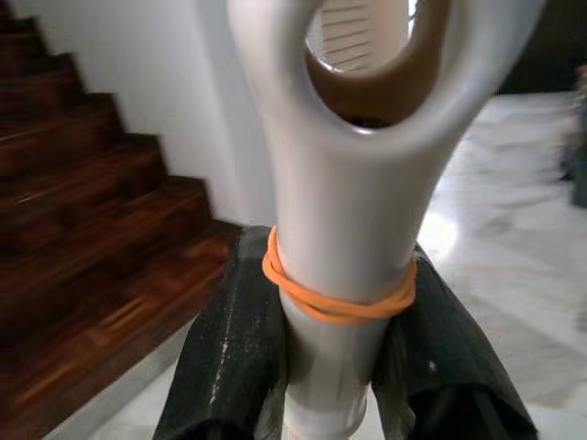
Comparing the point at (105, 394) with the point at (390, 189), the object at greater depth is the point at (105, 394).
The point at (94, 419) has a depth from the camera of 34.2 inches.
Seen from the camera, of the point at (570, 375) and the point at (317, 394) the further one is the point at (570, 375).
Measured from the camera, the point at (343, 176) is 2.3 inches away.
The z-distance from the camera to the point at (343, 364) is 2.7 inches.
